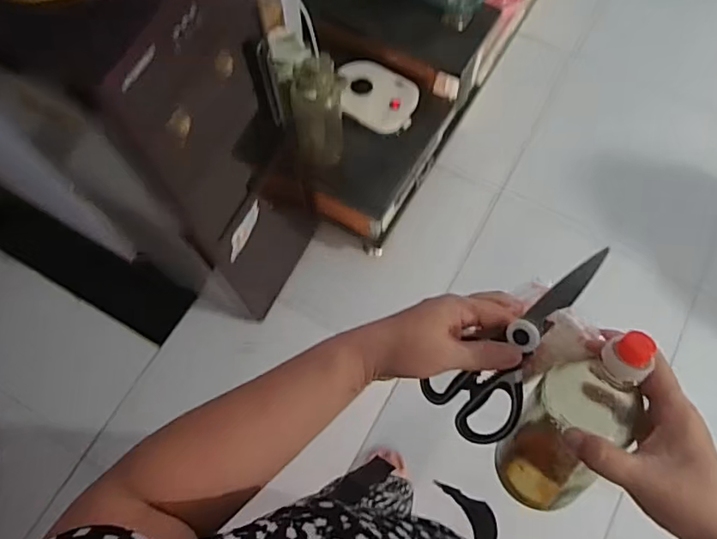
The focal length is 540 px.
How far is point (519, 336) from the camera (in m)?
0.40
